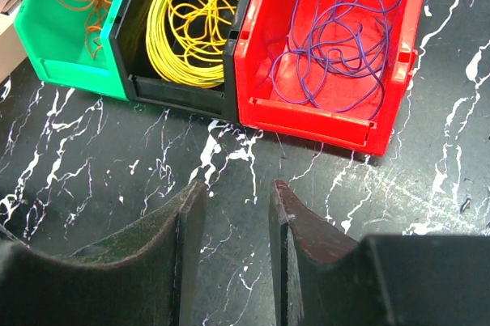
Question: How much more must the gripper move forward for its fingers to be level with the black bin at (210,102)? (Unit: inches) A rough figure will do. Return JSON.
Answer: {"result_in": 6}

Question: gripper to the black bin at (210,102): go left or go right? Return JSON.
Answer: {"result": "left"}

